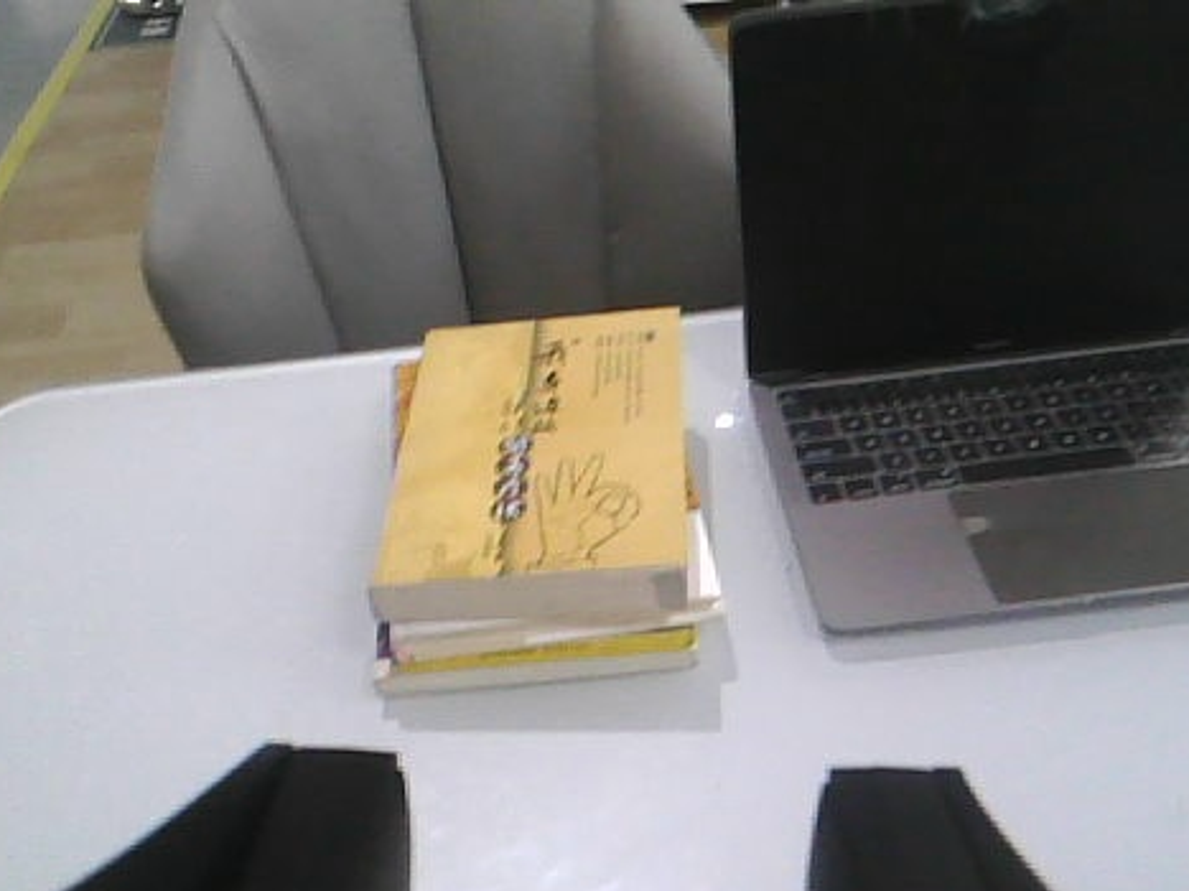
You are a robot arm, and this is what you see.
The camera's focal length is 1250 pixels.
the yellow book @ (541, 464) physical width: 14.2 centimetres
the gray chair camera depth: 98.6 centimetres
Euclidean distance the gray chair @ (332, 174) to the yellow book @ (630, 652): 57.8 centimetres
